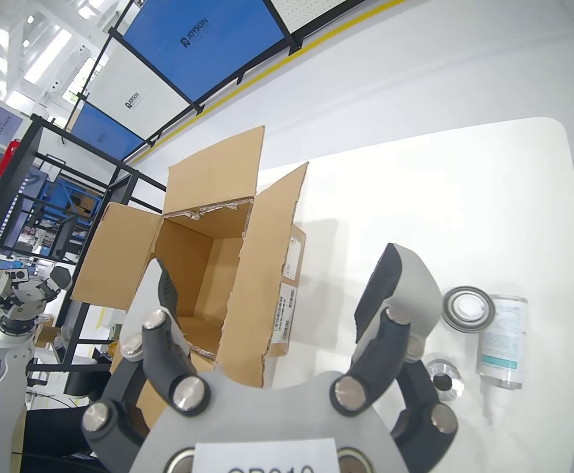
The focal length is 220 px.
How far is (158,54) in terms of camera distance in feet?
7.291

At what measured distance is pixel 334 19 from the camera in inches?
66.70

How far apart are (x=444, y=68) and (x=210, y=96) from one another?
250.0 centimetres

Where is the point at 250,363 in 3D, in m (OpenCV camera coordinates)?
(-0.024, 0.113, 0.187)

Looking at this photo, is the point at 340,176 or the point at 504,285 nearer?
the point at 504,285

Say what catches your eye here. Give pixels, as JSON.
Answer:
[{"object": "clear labelled bottle", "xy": [501, 341]}]

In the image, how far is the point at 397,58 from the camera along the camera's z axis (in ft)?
4.019

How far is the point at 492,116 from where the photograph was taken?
0.824m

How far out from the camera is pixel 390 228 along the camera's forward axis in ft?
1.138

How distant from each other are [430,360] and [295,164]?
45.7cm

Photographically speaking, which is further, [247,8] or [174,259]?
[247,8]

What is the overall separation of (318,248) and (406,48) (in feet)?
5.142

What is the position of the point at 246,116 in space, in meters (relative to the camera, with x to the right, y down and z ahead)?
(-0.309, -1.126, 2.057)

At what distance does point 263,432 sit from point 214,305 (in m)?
0.511

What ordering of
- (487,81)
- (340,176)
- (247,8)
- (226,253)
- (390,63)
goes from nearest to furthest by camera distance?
1. (340,176)
2. (226,253)
3. (487,81)
4. (390,63)
5. (247,8)

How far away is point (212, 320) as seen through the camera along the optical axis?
50.8cm

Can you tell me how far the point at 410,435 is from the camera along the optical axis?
0.200ft

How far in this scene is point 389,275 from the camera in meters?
0.086
